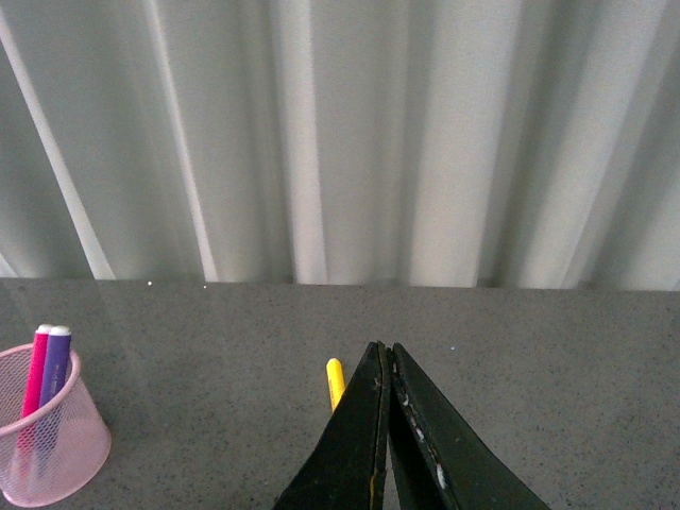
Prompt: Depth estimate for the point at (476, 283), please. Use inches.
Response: Approximately 23.6 in.

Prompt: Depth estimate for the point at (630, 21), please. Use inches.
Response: Approximately 15.8 in.

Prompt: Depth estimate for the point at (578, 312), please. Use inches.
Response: Approximately 21.2 in.

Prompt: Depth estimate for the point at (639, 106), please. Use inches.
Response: Approximately 18.2 in.

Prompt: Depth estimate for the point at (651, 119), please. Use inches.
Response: Approximately 19.5 in.

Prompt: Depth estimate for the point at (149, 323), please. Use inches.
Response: Approximately 20.8 in.

